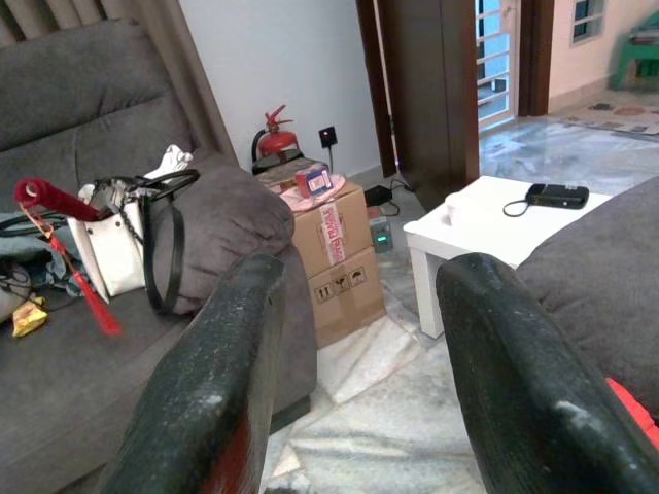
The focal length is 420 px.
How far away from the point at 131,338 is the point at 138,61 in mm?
743

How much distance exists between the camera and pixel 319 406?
1.00m

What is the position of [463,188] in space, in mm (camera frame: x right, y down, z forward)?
(365, -154, 1122)

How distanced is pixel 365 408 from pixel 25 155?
3.335ft

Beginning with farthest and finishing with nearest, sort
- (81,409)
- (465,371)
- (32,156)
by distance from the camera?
(32,156) → (81,409) → (465,371)

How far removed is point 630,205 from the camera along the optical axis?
47.8cm

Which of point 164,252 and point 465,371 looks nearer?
point 465,371

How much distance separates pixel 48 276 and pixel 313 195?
586mm

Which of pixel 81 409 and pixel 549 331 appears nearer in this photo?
pixel 549 331

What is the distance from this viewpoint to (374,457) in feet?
2.83

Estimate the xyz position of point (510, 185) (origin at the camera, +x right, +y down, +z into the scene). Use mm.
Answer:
(440, -145, 1003)

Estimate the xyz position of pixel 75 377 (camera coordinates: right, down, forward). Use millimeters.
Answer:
(-420, 219, 682)

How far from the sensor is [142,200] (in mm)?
791

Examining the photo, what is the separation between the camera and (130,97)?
3.458ft

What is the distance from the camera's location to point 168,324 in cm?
72.9

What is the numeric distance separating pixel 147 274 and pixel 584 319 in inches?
26.92

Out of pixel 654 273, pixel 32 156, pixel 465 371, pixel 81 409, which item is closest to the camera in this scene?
pixel 465 371

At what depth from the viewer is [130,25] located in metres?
1.08

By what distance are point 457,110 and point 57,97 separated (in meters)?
0.99

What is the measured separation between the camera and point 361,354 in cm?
110.7

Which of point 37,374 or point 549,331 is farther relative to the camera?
point 37,374

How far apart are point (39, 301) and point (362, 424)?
713mm

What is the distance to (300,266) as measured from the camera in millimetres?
802
